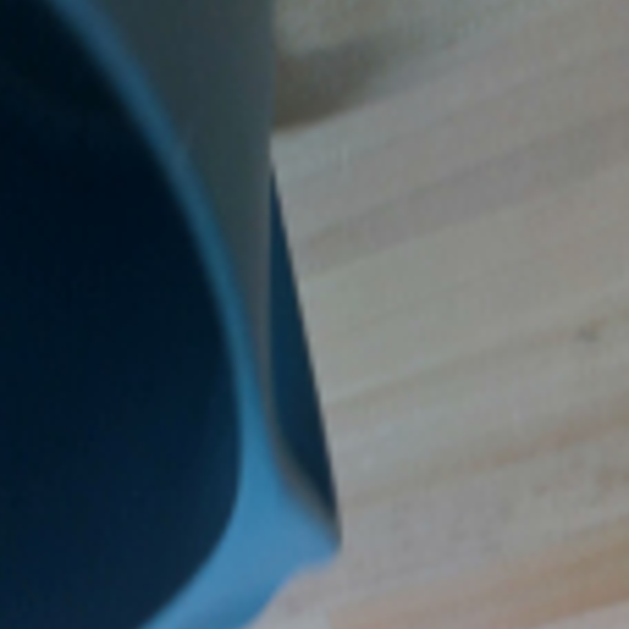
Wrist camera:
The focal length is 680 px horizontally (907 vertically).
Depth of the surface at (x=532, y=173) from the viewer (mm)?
172 mm
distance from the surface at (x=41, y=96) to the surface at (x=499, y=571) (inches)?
7.6 in
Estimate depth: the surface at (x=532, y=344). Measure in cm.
19.9 cm
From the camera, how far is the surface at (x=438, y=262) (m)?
0.184 m
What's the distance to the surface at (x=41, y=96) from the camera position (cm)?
15.5 cm
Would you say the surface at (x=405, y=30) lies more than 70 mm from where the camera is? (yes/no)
yes
